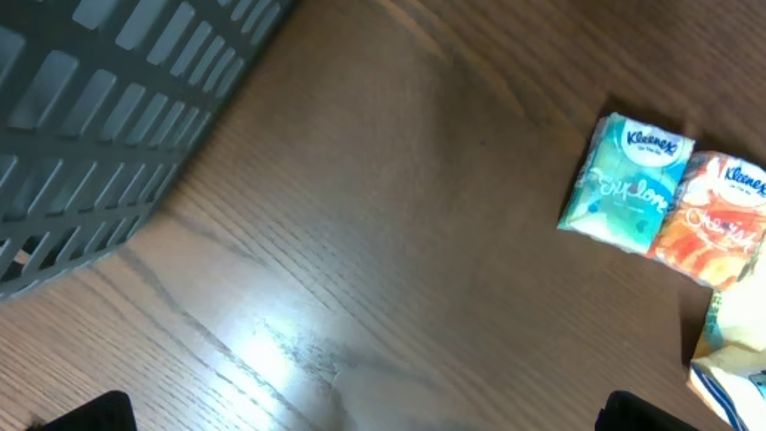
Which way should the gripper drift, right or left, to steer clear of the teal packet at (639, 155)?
left
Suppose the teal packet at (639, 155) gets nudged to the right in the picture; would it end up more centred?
no
